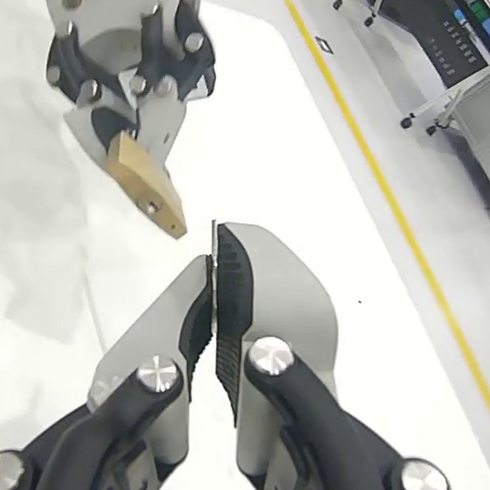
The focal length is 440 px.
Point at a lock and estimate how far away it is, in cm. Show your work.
Position in the image: (148, 185)
Edges: (111, 142), (186, 228)
Size in pixels = √((186 - 111)² + (228 - 142)²) = 114 px
Physical size ≈ 5.2 cm
Distance from the camera = focal length · physical size / size in pixels = 440 · 5.2 / 114 = 20.1 cm
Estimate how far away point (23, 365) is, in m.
0.260
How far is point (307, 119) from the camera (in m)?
0.551
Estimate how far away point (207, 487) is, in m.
0.279
